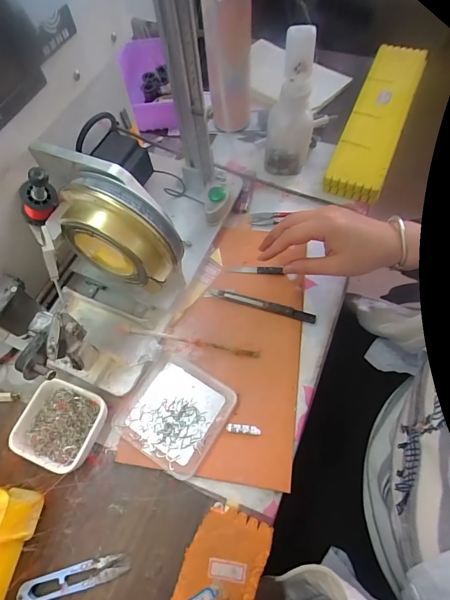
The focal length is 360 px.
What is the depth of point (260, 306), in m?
0.451
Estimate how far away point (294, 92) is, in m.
0.461
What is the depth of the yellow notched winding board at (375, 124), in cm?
58.8
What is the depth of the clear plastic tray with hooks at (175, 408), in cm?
39.9
